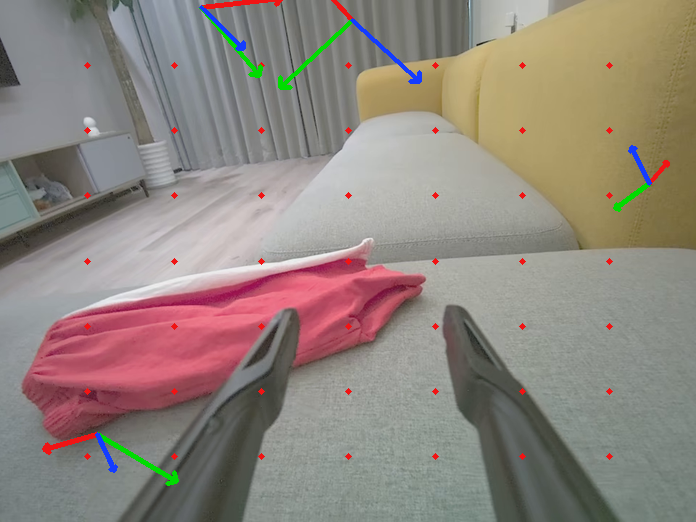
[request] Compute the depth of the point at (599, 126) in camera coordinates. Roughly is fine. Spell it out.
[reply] fifty-four centimetres
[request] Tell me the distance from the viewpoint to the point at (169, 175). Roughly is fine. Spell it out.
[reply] three hundred twenty-four centimetres
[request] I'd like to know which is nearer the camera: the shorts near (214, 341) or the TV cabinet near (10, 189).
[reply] the shorts
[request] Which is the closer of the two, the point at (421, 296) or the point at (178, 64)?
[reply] the point at (421, 296)
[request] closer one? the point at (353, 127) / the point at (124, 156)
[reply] the point at (124, 156)
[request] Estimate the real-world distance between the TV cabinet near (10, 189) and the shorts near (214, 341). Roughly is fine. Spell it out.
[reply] two hundred forty-one centimetres
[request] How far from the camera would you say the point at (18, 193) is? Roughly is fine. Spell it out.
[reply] one hundred ninety-six centimetres
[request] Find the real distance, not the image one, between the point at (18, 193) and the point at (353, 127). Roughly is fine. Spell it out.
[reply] two hundred fifty-seven centimetres
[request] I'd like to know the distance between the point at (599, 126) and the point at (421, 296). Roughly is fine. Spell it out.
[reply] forty-five centimetres
